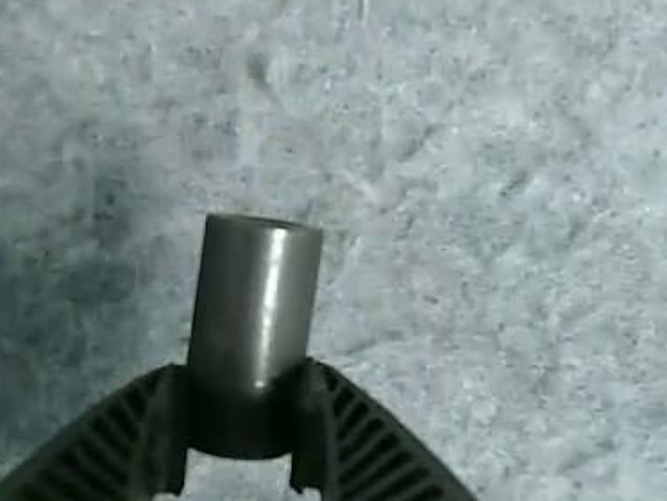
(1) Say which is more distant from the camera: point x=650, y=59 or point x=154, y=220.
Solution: Point x=650, y=59 is the farther one.
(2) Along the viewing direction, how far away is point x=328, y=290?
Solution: Point x=328, y=290 sits about 19 centimetres away.
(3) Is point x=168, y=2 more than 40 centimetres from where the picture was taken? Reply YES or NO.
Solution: NO
